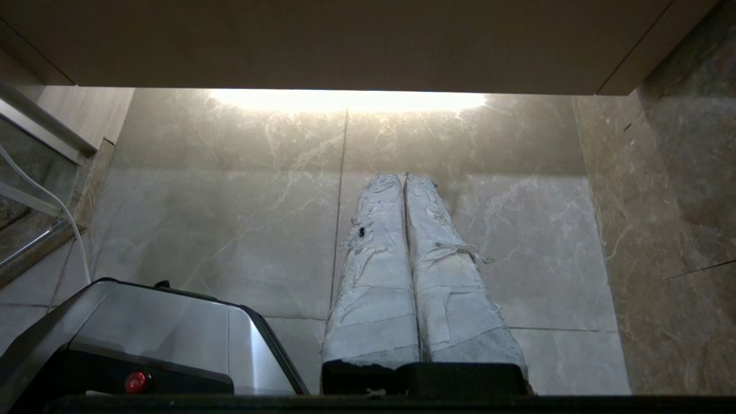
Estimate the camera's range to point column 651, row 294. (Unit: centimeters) 63.9 centimetres
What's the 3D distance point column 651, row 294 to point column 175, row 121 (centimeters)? 110.5 centimetres
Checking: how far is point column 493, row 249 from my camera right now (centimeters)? 79.3 centimetres
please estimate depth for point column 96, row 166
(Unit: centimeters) 86.4 centimetres
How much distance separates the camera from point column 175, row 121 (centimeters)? 94.4 centimetres
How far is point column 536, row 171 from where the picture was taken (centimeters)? 86.6 centimetres
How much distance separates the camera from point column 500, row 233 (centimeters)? 80.6 centimetres
